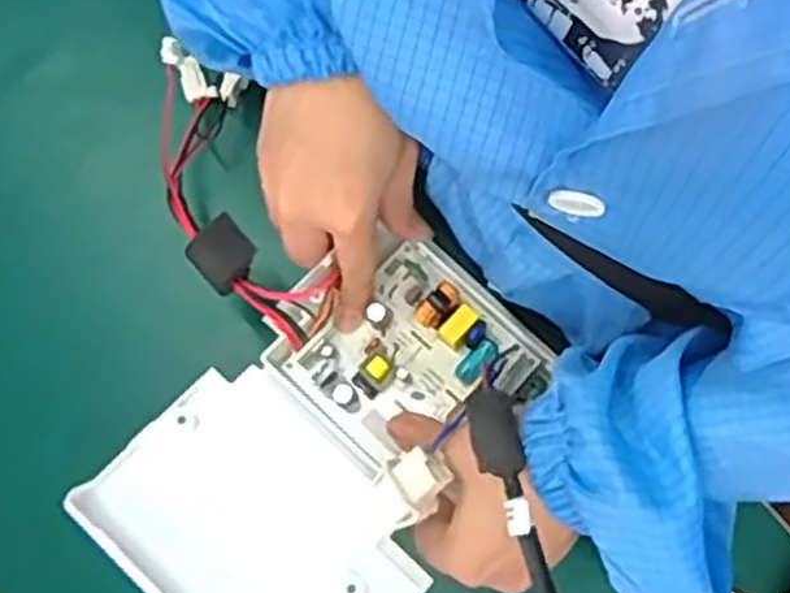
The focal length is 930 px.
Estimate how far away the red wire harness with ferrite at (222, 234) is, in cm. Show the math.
Edge pixels: (161, 39), (303, 344)
Real size ≈ 16.6 cm
Size in pixels = √((303 − 161)² + (344 − 39)²) = 336 px
Distance from the camera = focal length × real size ÷ size in pixels = 930 × 16.6 ÷ 336 = 45.9 cm
